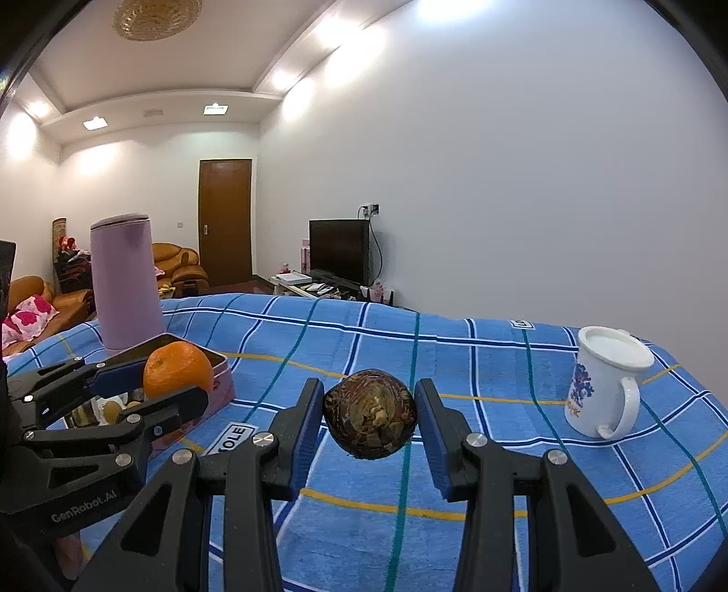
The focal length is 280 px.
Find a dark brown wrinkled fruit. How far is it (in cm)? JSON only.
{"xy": [370, 412], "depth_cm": 10.5}
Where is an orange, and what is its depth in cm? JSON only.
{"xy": [175, 366], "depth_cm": 12.6}
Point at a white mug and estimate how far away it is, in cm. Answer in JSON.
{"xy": [597, 383], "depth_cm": 19.5}
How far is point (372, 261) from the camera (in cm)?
192.2
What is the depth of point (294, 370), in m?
0.328
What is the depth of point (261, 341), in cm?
36.9
